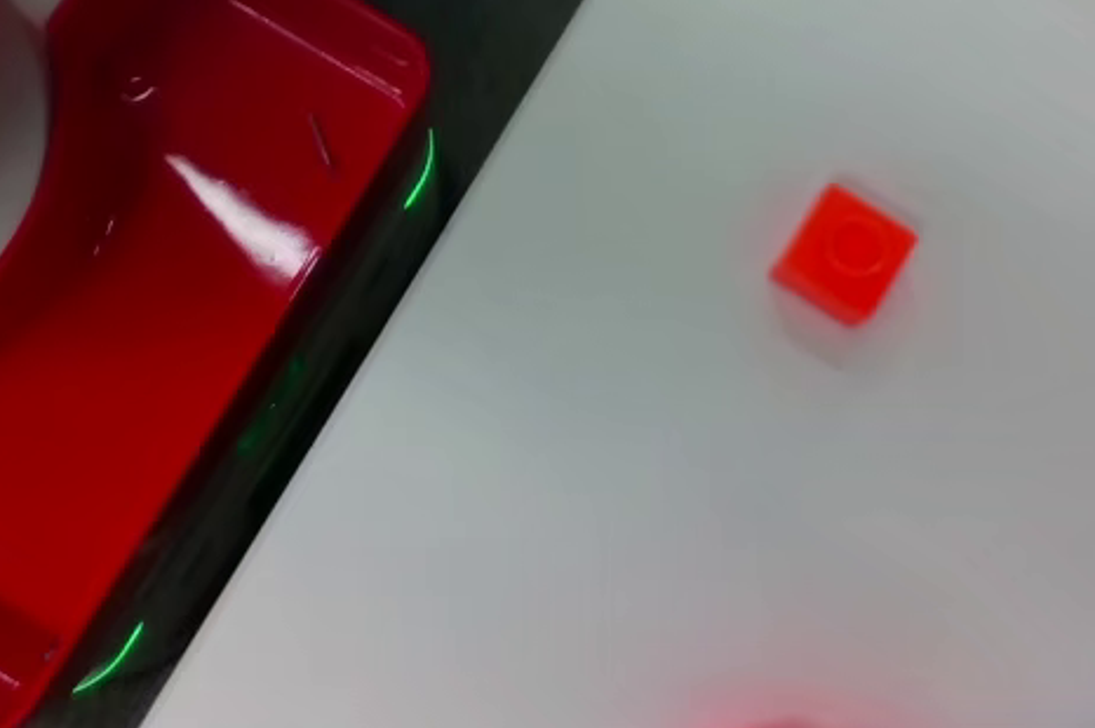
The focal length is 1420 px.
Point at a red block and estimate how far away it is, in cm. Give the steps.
Location: (847, 257)
Edges: (814, 305), (877, 206)
Apparent size = sqrt((877 - 814)^2 + (305 - 206)^2) = 117 px
Real size: about 1.8 cm
Distance = focal length * real size / apparent size = 1420 * 1.8 / 117 = 21.8 cm
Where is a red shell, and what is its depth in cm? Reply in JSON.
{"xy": [104, 327], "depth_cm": 73.5}
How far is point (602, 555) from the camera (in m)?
0.207
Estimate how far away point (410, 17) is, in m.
0.948
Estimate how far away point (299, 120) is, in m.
0.757
